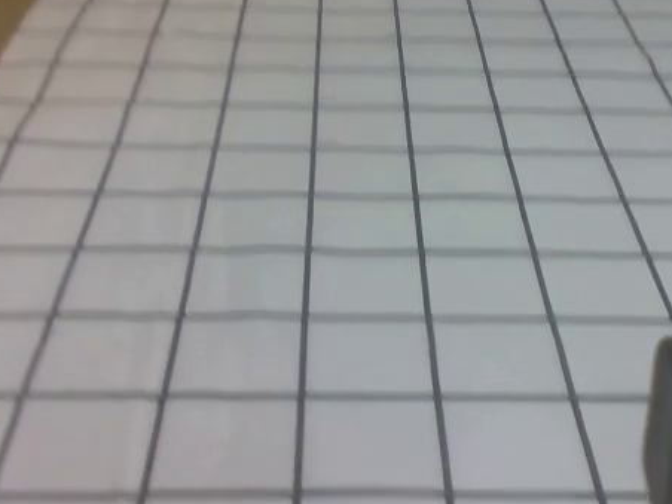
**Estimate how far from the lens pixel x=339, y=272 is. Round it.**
Its depth is about 0.37 meters.

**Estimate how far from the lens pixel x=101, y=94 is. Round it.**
Its depth is about 0.48 meters.

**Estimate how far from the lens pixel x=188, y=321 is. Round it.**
Its depth is about 0.35 meters.

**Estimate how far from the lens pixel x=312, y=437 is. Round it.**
Its depth is about 0.31 meters.

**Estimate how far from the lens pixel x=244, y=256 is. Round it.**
Its depth is about 0.38 meters.

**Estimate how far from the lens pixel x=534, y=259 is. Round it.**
Its depth is about 0.38 meters.

